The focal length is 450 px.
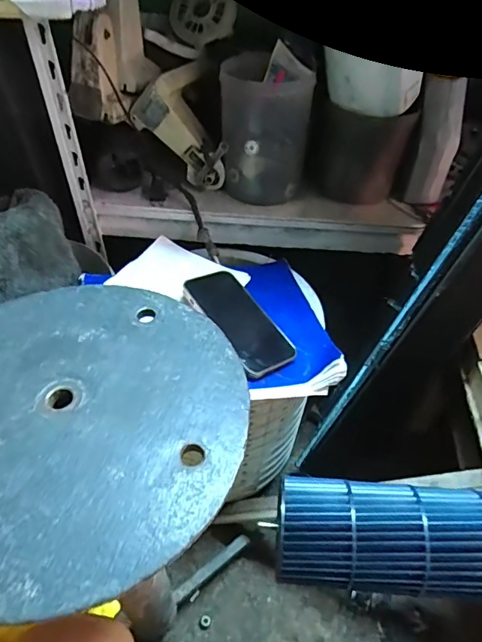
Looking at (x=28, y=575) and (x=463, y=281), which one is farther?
(x=463, y=281)

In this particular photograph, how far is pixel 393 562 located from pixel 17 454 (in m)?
0.296

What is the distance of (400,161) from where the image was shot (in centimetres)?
67.5

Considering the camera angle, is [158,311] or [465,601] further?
[465,601]

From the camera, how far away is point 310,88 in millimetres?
609

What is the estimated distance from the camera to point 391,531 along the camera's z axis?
1.203ft

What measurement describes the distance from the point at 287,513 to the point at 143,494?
0.595 ft

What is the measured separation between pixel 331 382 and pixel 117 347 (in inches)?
12.18

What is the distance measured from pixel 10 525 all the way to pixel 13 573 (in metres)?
0.023

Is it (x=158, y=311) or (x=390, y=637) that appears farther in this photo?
(x=390, y=637)

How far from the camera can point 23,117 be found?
58.6 centimetres

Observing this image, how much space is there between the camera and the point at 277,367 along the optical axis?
0.535 m

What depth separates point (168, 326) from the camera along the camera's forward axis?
31.6 cm

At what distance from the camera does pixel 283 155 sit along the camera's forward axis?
65.4cm

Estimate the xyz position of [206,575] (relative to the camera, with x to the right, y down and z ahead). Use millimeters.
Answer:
(-50, 373, 662)

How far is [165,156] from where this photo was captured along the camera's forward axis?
697mm

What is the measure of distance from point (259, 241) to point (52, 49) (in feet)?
1.159

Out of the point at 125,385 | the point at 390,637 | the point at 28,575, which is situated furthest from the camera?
the point at 390,637

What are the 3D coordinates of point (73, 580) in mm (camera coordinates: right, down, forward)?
(-75, 117, 203)

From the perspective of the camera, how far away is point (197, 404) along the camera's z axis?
27.4 cm

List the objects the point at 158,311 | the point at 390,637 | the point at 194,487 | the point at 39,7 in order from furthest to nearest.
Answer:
the point at 390,637, the point at 39,7, the point at 158,311, the point at 194,487

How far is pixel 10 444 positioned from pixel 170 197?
1.704ft

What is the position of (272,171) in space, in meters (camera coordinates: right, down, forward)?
(0.046, -0.221, 0.668)
